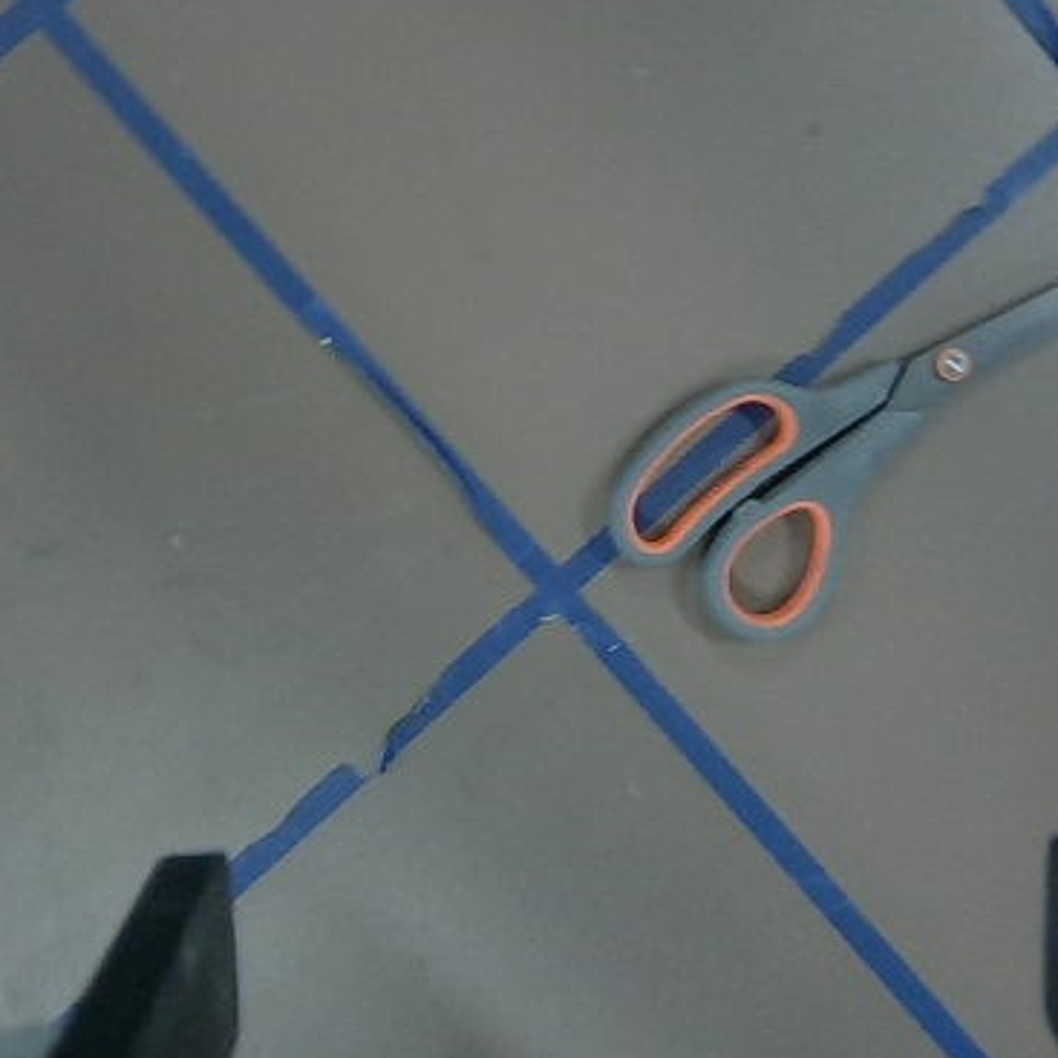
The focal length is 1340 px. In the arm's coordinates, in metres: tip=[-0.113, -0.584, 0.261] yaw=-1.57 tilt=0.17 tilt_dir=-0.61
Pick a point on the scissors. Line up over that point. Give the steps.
Scissors: at (817, 442)
Spot straight below the gripper: (497, 601)
Gap right in the image ≈ 0.101 m
Gap up in the image ≈ 0.048 m
Image right, in the arm's axes = (cos(yaw), sin(yaw)) = (cos(-1.57), sin(-1.57)) = (0.001, -1.000)
Image up, in the arm's axes = (-sin(yaw), cos(yaw)) = (1.000, 0.001)
Move = gap right × image right + gap up × image up = 0.101 × (0.001, -1.000) + 0.048 × (1.000, 0.001) = (0.048, -0.101) m
Target = tip + move = (-0.113, -0.584) + (0.048, -0.101) = (-0.065, -0.685) m
Distance to move = √(0.048² + (-0.101)²) = 0.112 m
Lined up before the move (within 0.02 m)? 0.112 ≥ 0.02, so no
